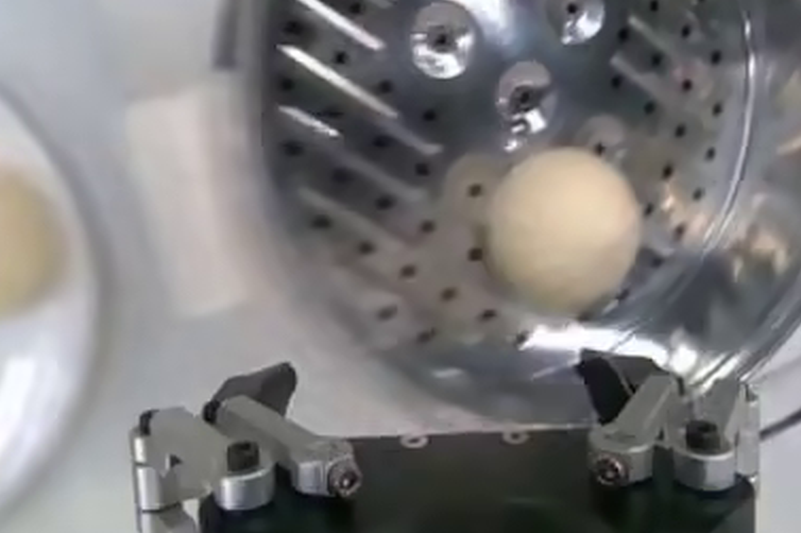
* **true width of the baozi at (561, 226):** 74 millimetres.
* **distance camera to the steamer at (419, 41):** 329 millimetres.
